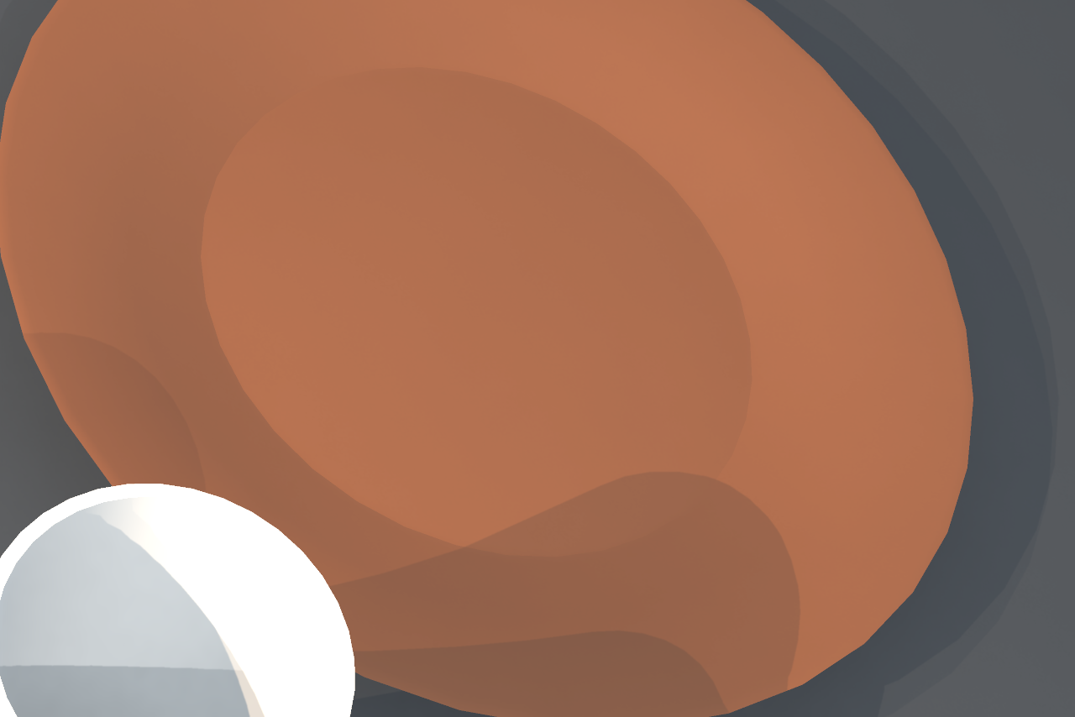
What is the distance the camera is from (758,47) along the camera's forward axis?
30.94 inches

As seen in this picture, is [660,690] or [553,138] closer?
[660,690]

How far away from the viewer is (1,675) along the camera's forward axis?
0.56 meters

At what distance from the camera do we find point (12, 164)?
0.67 meters

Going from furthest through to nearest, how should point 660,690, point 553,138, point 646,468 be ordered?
point 553,138 → point 646,468 → point 660,690

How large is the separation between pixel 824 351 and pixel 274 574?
24.4 cm

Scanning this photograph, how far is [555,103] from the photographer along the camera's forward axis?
0.77 m

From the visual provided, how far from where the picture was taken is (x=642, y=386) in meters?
0.72

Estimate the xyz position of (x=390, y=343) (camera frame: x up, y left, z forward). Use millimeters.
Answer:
(4, 37, 703)

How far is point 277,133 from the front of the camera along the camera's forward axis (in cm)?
72.7

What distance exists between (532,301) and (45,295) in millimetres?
137

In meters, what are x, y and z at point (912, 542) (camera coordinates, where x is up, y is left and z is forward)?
(-0.047, -0.095, 0.705)

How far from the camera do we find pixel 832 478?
0.72 metres

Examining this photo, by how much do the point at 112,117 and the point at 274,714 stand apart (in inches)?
7.89

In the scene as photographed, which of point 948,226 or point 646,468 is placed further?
point 948,226

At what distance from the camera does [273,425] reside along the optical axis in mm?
676

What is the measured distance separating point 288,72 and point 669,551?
6.48 inches

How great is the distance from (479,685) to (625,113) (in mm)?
202

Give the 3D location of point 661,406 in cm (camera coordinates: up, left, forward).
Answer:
(-1.3, -3.2, 72.4)

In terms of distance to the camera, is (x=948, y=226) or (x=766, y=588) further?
(x=948, y=226)

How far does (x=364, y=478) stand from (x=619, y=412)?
0.08 meters

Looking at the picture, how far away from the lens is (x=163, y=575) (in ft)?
1.82

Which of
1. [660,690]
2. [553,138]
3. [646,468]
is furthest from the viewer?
[553,138]
